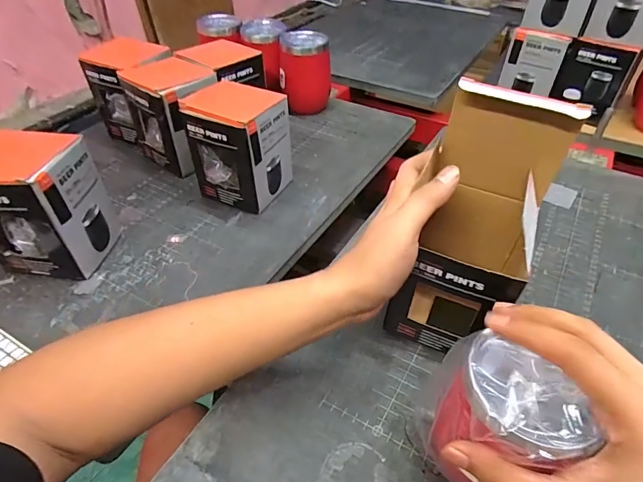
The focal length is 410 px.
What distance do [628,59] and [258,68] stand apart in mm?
555

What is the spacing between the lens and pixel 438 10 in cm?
122.5

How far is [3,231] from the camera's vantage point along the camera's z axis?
40.3 cm

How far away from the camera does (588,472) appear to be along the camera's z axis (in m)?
0.20

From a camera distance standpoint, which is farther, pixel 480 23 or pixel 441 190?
pixel 480 23

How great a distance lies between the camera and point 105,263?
455 millimetres

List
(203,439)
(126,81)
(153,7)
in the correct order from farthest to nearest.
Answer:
(153,7) → (126,81) → (203,439)

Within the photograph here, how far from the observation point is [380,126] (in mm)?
693

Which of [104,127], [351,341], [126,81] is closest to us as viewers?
[351,341]

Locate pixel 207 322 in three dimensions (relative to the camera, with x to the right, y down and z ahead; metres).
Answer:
(-0.077, 0.056, 0.280)

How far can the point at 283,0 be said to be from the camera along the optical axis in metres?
1.54

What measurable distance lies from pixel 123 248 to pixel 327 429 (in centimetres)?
31.0

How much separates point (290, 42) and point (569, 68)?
453 millimetres

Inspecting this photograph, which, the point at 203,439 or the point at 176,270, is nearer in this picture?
the point at 203,439

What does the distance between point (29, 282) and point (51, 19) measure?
2.598ft

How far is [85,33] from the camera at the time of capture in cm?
101.1

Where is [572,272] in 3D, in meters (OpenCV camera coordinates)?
(0.276, 0.035, 0.439)

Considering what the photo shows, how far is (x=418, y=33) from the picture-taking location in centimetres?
108.8

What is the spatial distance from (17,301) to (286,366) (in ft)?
0.93

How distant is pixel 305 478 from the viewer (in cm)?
29.2

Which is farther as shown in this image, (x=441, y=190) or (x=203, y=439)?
(x=203, y=439)

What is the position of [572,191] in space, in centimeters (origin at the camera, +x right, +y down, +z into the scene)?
(33.9, -6.6, 54.3)

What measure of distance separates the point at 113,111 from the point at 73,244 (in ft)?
0.93
